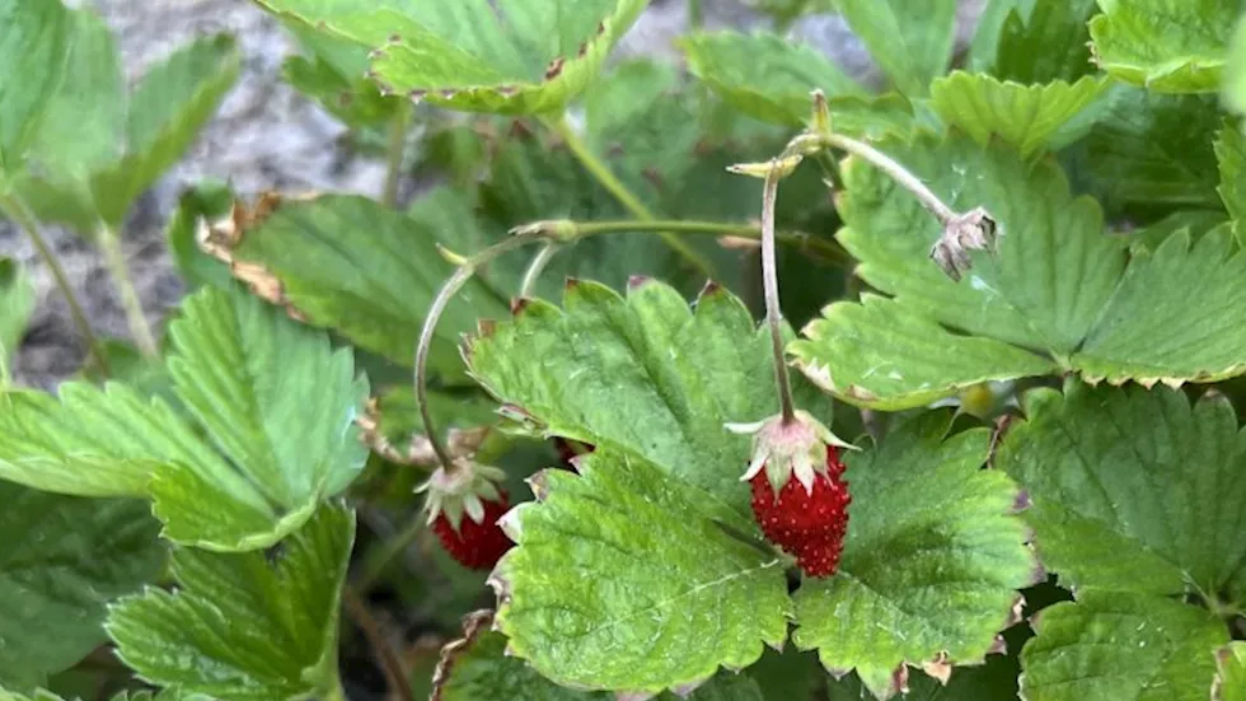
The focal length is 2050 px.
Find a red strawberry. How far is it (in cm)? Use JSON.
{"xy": [800, 489], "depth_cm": 19.6}
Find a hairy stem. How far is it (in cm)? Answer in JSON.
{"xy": [773, 284], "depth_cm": 19.7}
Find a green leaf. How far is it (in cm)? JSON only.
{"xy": [1052, 279], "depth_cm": 21.9}
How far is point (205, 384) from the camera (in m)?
0.23
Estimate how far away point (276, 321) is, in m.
0.24
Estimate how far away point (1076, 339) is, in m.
0.22
